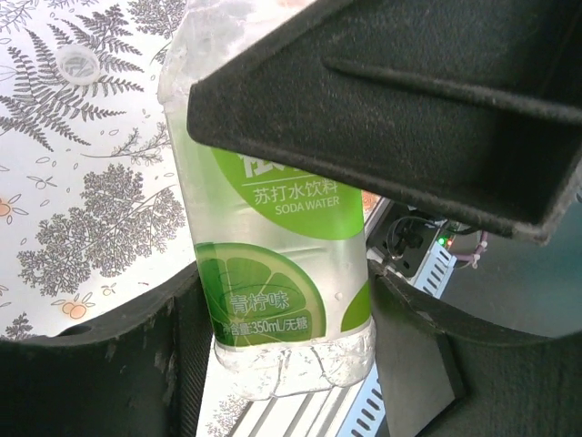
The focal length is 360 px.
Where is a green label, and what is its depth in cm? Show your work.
Pixel: (316, 207)
Opposite edges: (226, 178), (363, 222)
Span in the image = √((363 - 226)² + (222 - 178)²) = 144 px
Actual span ≈ 4.3 cm
Depth = focal length · actual span / span in the image = 360 · 4.3 / 144 = 10.8 cm
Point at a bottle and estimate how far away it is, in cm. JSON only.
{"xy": [277, 229], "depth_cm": 10.4}
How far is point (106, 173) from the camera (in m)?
0.305
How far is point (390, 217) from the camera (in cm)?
41.1
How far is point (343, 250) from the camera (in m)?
0.107
